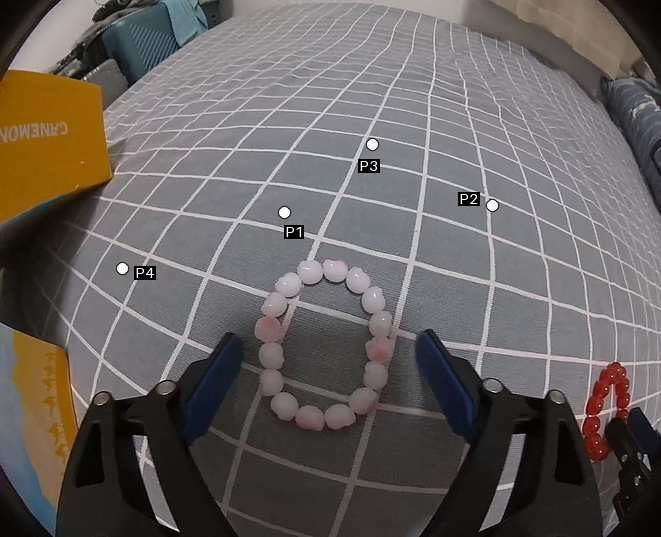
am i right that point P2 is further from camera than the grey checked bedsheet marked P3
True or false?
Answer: false
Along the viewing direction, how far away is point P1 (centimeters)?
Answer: ~14.6 cm
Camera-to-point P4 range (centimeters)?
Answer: ~12.9 cm
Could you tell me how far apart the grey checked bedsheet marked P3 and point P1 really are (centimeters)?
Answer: ~9.5 cm
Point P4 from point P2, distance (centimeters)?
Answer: ~26.1 cm
